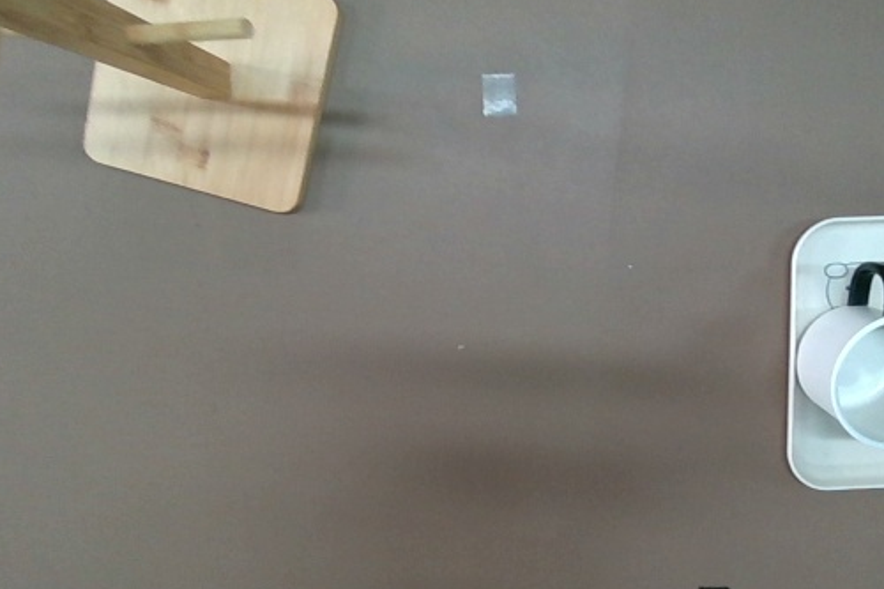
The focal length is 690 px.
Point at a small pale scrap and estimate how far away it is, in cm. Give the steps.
Pixel: (499, 94)
Endpoints: (499, 73), (499, 117)
Size in pixels = 117 - 73 = 44 px
True size: about 3.2 cm
Depth = focal length * true size / size in pixels = 690 * 3.2 / 44 = 50.2 cm
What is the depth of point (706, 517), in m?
0.57
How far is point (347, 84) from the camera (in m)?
0.50
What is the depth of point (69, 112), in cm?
50.4
